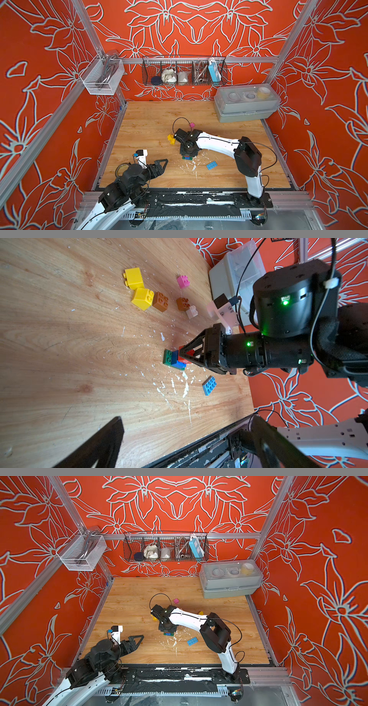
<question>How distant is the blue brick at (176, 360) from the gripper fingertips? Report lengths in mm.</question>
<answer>213 mm</answer>
